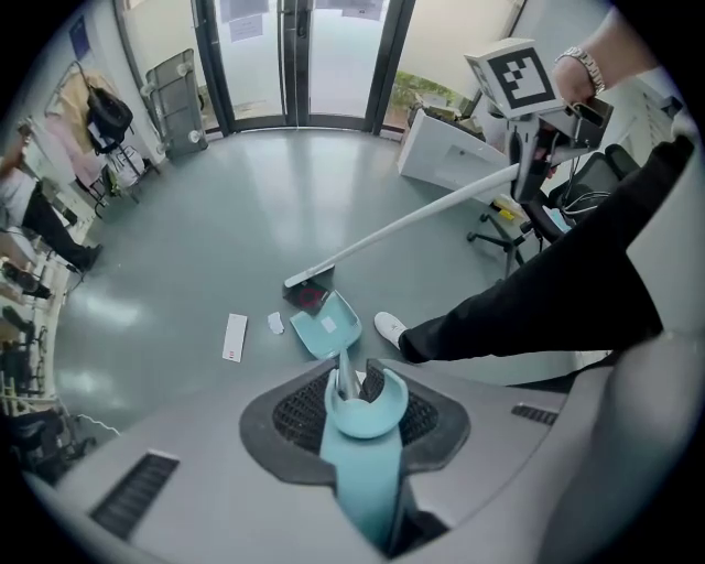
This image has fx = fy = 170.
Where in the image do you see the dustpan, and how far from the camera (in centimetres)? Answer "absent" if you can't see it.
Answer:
(327, 327), 71.5 cm
